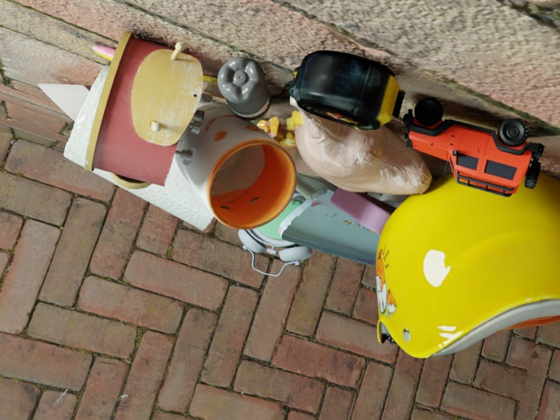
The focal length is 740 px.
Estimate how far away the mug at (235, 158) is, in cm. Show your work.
Edges: (182, 135), (285, 208)
Physical size ≈ 11.3 cm
Size in the image = √((285 - 182)² + (208 - 135)²) = 126 px
Depth = focal length × physical size / size in the image = 740 × 11.3 / 126 = 66.4 cm
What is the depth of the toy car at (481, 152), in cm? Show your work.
Edges: (402, 118), (542, 153)
Physical size ≈ 10.3 cm
Size in the image = √((542 - 402)² + (153 - 118)²) = 144 px
Depth = focal length × physical size / size in the image = 740 × 10.3 / 144 = 52.9 cm
